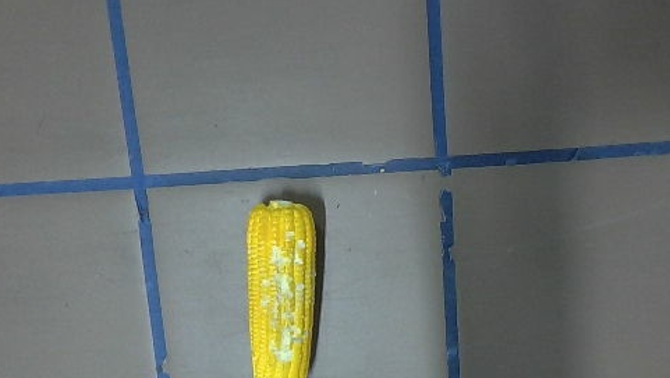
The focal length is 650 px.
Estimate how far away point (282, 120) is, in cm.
49.8
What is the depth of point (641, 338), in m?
0.527
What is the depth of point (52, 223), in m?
0.513
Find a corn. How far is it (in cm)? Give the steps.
Location: (283, 304)
Edge pixels: (248, 315), (314, 315)
Size in pixels = 314 - 248 = 66 px
True size ≈ 4.9 cm
Depth = focal length * true size / size in pixels = 650 * 4.9 / 66 = 48.3 cm
